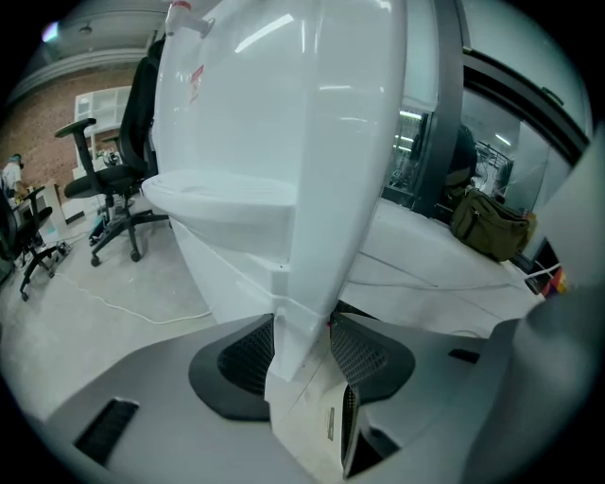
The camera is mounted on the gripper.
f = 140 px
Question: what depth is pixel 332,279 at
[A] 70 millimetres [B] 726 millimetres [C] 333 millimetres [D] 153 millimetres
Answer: A

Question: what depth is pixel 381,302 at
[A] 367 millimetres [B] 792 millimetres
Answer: A

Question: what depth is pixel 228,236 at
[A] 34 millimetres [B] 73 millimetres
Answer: B

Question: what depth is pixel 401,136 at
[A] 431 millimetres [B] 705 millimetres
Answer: A

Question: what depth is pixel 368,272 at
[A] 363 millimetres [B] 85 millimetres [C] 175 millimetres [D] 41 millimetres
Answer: A

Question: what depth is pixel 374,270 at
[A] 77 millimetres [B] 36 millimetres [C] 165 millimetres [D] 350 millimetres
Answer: D

